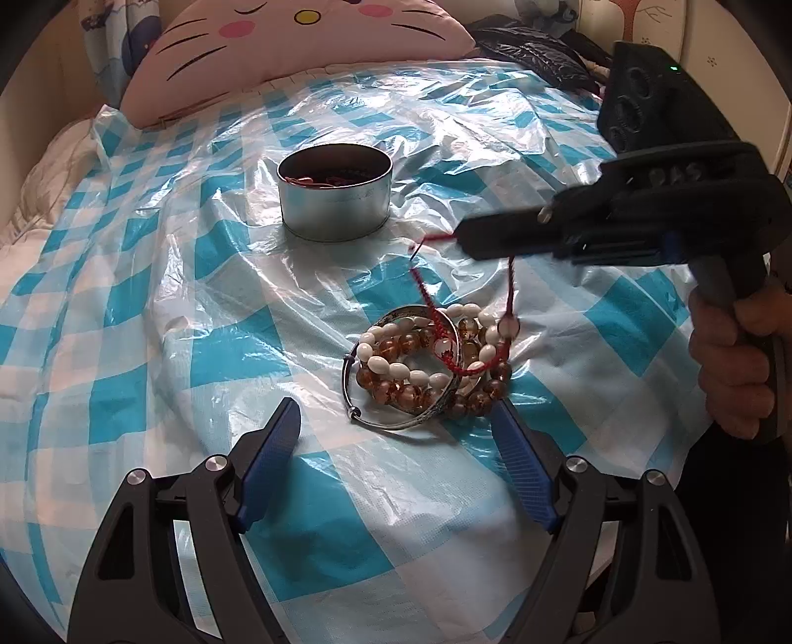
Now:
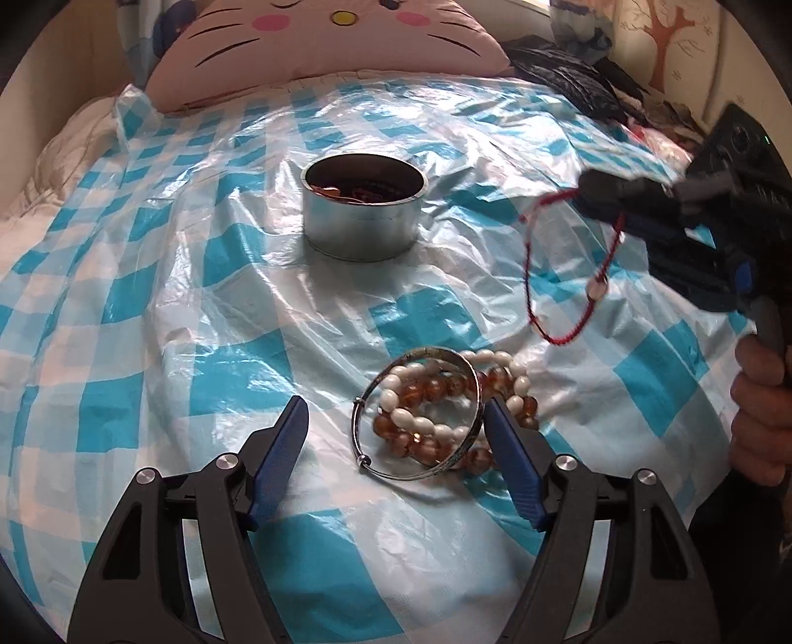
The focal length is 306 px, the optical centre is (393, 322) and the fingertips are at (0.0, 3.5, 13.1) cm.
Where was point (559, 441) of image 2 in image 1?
[534, 382]
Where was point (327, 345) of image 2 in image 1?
[312, 315]
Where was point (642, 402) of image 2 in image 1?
[617, 344]
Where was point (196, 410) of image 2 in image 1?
[197, 382]
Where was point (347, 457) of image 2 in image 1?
[336, 409]
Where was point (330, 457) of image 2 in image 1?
[319, 410]
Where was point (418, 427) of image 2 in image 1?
[394, 372]
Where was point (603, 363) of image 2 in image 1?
[573, 309]
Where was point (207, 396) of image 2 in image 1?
[206, 370]
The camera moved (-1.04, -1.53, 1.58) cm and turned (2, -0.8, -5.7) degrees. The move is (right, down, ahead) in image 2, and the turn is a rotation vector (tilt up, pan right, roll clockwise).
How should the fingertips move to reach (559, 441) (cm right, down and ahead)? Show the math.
Same point in image 1: (534, 382)
Lens distortion: too large to triangulate
Depth ≈ 12.5 cm
Right of the camera ≈ 8.1 cm
Down from the camera ≈ 5.8 cm
Offset = (right, down, depth) - fingertips = (8.1, 5.8, 12.5) - (0.0, 3.5, 13.1) = (8.1, 2.3, -0.6) cm
Between the fingers? no
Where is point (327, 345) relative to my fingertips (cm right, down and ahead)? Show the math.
Same point in image 1: (312, 315)
Lens distortion: small
Corrected for the turn = (312, 315) rotated by (-2, 0.8, 5.7) degrees = (317, 318)
Disparity in y = 318 - 345 = -27 px
Pixels from centre = 318 - 322 = -4 px
Depth = (focal length * move down - pixels from centre * move ahead) / disparity = (306 * (-1.53) - (-4) * 1.58) / (-27) = (-468.18 - (-6.32)) / (-27) = -461.86 / (-27) = 17.1 cm
Right of the camera = (x - centre x) * depth / focal length = (327 - 393) * 17.1 / 306 = -3.7 cm
Down from the camera = (y - centre y) * depth / focal length = (345 - 322) * 17.1 / 306 = 1.3 cm
Offset = (right, down, depth) - fingertips = (-3.7, 1.3, 17.1) - (0.0, 3.5, 13.1) = (-3.7, -2.2, 4.0) cm
Between the fingers? no
